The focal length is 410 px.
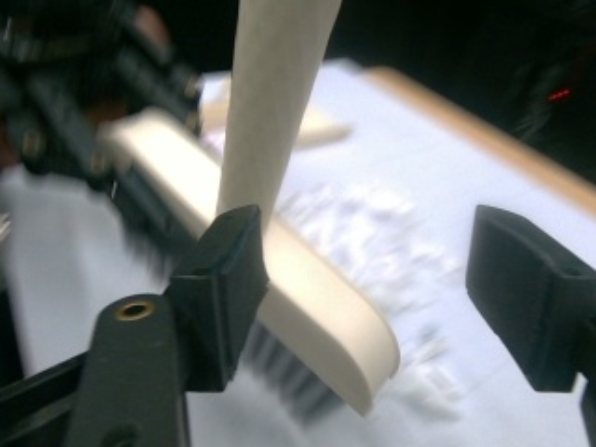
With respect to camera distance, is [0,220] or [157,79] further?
[0,220]

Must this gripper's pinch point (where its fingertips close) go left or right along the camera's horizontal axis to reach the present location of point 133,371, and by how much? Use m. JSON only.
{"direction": "left", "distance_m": 0.041}

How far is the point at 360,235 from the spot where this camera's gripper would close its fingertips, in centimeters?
24.7

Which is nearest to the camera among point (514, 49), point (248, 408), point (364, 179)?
point (248, 408)

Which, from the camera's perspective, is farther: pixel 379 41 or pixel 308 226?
pixel 379 41

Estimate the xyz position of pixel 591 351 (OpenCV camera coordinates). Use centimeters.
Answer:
(5.1, 2.2, 6.6)

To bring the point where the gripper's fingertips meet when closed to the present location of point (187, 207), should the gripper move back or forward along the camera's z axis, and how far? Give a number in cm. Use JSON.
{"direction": "forward", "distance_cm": 4.4}

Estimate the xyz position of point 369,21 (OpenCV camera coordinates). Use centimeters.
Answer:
(24.3, -68.0, 133.9)

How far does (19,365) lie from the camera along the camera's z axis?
0.25 m

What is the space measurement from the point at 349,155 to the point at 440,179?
0.11 m

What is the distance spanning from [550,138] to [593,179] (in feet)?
0.89

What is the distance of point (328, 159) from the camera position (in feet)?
1.48

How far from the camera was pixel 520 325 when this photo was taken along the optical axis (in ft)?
0.26

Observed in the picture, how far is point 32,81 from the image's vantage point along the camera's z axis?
177 millimetres

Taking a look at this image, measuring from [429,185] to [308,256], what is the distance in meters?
0.32

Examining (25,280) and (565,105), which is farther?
(565,105)

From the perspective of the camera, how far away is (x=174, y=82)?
0.656 ft

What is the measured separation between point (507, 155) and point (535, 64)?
1.42 m

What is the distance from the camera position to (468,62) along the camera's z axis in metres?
1.45

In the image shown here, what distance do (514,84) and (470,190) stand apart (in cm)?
147.9

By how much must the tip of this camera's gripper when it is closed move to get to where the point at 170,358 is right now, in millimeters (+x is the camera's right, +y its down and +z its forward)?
(-37, 13, -52)

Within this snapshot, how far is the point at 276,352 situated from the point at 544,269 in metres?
0.21

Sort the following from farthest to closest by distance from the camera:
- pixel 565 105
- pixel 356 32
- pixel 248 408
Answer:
pixel 565 105 → pixel 356 32 → pixel 248 408

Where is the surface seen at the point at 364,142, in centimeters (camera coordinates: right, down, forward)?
(8.2, -9.9, 48.8)

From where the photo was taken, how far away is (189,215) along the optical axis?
15.5 cm

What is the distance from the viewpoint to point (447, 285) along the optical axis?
1.038ft

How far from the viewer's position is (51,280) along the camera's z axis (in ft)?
0.97
